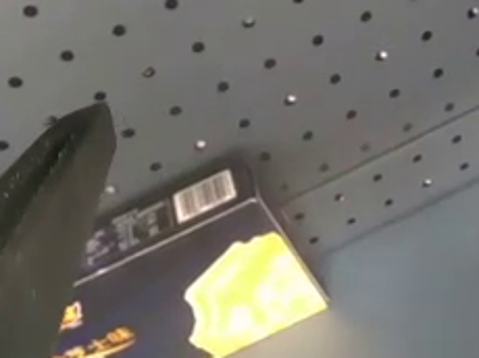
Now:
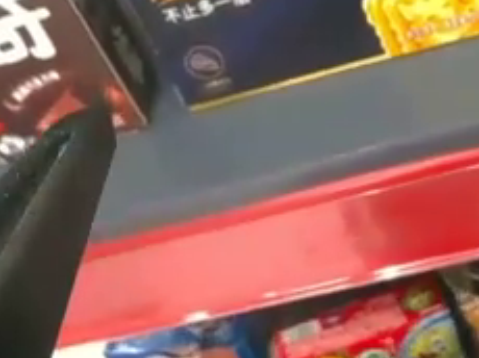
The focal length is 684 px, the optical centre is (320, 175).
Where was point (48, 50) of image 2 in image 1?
out of view
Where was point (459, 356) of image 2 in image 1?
out of view
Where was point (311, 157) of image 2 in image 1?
out of view
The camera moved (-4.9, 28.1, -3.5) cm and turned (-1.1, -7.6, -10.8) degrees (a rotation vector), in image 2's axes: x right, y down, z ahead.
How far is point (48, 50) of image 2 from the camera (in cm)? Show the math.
Match in image 1: out of view, so can't triangulate
Depth by eye ≈ 29.0 cm
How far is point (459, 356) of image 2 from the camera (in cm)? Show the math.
Match in image 1: out of view, so can't triangulate
Depth by eye ≈ 63.2 cm
